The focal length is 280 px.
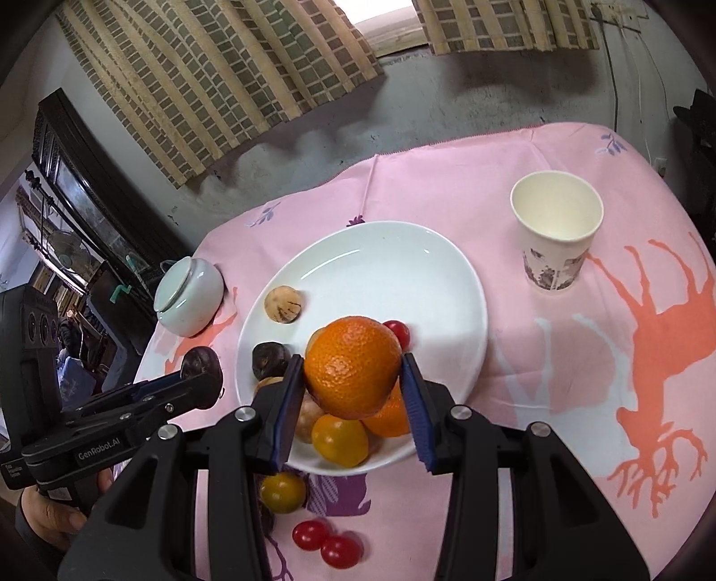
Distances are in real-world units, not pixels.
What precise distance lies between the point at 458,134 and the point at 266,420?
2.984 feet

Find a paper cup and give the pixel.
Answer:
(555, 233)

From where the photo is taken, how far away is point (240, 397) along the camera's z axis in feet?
0.81

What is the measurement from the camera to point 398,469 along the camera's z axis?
0.18 metres

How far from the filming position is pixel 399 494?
16.6 cm

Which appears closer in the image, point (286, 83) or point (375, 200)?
point (375, 200)

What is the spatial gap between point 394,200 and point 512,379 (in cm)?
25.5

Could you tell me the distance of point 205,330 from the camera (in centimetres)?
39.7

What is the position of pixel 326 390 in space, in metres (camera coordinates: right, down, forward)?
(-0.011, 0.038, 0.102)

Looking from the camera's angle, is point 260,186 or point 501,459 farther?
point 260,186

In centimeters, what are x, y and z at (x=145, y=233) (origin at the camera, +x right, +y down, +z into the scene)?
(-107.0, -29.9, 108.2)

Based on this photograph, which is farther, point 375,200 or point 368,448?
point 375,200

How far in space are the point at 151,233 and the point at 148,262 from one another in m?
0.16

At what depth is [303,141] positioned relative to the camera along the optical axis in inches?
32.54

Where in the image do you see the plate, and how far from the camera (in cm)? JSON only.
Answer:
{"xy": [381, 268], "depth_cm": 28.9}

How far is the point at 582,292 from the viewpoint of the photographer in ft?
0.57

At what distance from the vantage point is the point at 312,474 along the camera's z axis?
200 millimetres

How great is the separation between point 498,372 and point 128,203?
62.05 inches

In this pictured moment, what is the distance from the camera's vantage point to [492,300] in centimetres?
21.7
